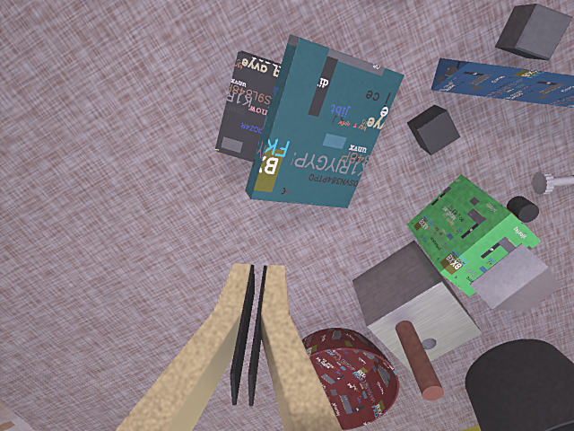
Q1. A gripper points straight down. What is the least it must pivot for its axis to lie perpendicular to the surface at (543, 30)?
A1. 0°

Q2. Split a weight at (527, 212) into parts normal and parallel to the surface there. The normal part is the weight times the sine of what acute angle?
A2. 90°

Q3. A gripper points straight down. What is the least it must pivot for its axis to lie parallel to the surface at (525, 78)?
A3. 26°

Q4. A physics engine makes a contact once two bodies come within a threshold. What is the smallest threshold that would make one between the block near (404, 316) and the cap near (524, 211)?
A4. 79 mm

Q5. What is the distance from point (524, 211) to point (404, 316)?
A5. 134 mm

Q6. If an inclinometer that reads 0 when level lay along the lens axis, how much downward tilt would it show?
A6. 64°

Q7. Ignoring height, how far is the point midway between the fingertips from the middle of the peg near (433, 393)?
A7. 180 mm

